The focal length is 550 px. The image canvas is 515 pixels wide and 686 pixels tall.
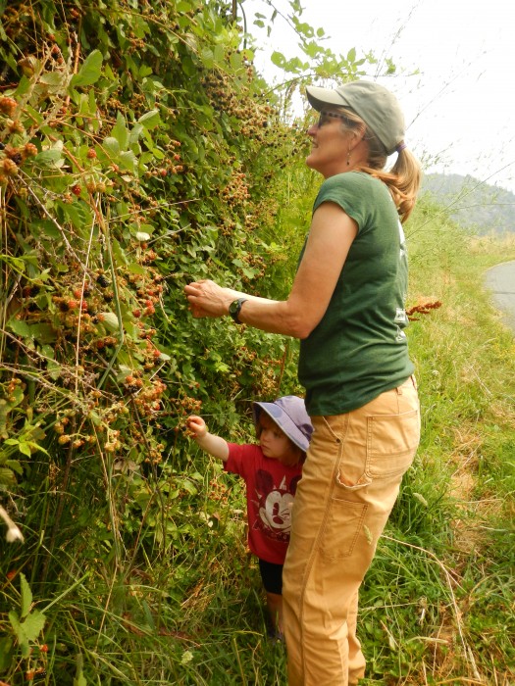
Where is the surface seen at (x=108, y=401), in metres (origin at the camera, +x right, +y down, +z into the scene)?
(-0.46, 0.18, 1.69)

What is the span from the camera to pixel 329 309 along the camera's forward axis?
176 centimetres

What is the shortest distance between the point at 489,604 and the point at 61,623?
205 cm

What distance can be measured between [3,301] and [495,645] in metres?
2.52

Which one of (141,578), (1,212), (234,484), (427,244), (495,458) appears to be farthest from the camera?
(427,244)

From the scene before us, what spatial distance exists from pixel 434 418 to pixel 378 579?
66.4 inches

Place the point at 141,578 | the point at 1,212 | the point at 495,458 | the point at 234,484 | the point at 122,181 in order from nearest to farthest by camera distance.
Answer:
the point at 1,212
the point at 122,181
the point at 141,578
the point at 234,484
the point at 495,458

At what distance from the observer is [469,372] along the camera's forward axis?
17.2ft

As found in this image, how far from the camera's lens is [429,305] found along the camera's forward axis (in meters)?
2.94

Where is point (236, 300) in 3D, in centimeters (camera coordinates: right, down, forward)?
(-7, -14, 186)

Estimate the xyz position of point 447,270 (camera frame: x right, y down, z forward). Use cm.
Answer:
(350, -133, 1008)

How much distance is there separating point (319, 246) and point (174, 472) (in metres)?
1.42

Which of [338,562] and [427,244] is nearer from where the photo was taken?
[338,562]

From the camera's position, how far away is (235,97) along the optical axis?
99.0 inches

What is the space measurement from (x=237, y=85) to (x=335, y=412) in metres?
1.56

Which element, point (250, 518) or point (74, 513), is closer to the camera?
point (74, 513)

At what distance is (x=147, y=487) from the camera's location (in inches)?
80.2

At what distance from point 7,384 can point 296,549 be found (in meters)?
1.08

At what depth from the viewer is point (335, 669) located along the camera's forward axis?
185 cm

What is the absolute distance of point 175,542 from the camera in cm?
245

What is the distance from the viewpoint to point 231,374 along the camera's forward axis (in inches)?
114

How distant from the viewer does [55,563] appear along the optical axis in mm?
1762
